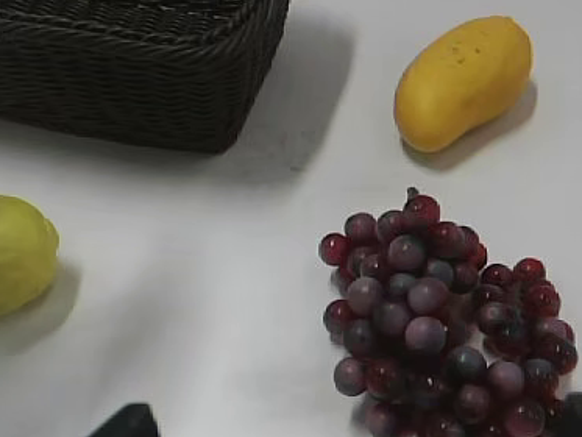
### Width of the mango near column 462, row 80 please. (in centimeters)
Somewhere near 5.5 centimeters.

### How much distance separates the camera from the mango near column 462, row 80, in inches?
Roughly 16.5 inches.

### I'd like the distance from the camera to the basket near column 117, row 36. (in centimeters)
Roughly 38.5 centimeters from the viewpoint.

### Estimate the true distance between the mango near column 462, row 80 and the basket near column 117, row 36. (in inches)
I'd say 7.1 inches.

